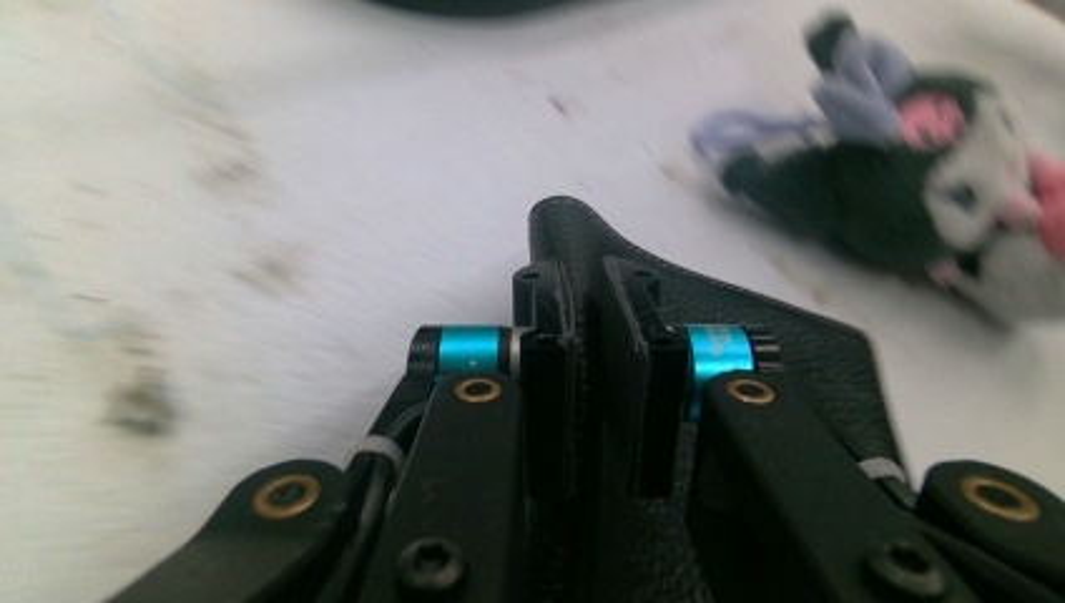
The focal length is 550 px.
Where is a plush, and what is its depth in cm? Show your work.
Pixel: (908, 177)
Edges: (862, 259), (949, 69)
Span in the image = √((949 − 862)² + (259 − 69)²) = 209 px
True span ≈ 6.8 cm
Depth = focal length × true span ÷ span in the image = 550 × 6.8 ÷ 209 = 17.9 cm
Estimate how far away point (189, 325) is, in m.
0.133
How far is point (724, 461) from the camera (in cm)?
6.8
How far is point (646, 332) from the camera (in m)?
0.086
